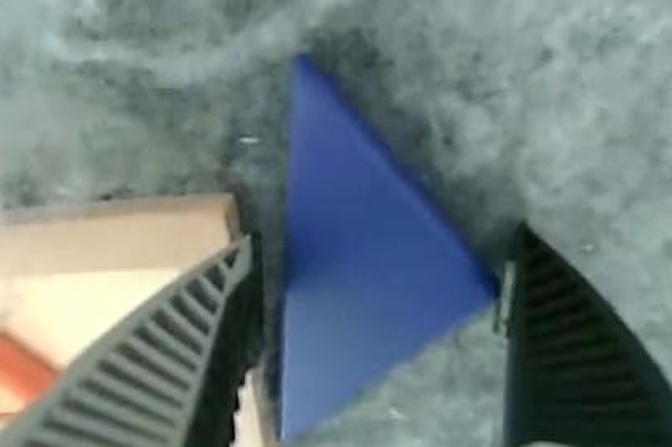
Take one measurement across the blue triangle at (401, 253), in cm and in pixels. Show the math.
Physical size ≈ 2.9 cm
Endpoints: (288, 248), (475, 257)
Size in the image = sqrt((475 - 288)^2 + (257 - 248)^2) = 187 px
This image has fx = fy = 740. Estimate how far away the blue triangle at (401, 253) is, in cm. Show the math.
Depth = focal length * physical size / size in the image = 740 * 2.9 / 187 = 11.5 cm
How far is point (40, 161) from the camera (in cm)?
11.8
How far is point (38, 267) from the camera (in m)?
0.120
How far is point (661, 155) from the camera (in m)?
0.107
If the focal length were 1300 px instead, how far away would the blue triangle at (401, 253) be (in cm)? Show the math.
Depth = focal length * physical size / size in the image = 1300 * 2.9 / 187 = 20.2 cm
